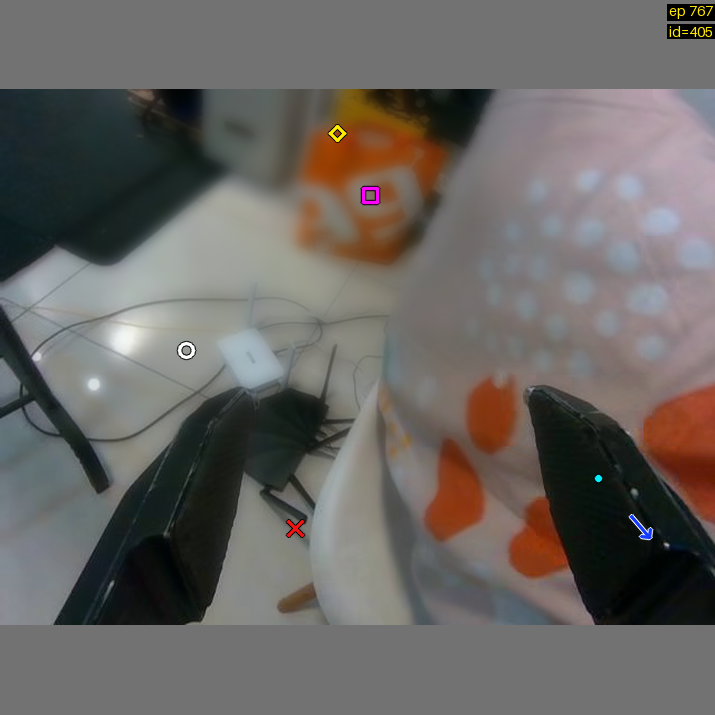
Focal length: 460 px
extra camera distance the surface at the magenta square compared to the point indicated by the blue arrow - 43.2 inches
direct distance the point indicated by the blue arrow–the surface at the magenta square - 46.6 inches
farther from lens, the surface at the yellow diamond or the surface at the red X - the surface at the yellow diamond
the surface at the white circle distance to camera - 40.2 inches
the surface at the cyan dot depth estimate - 3.2 inches
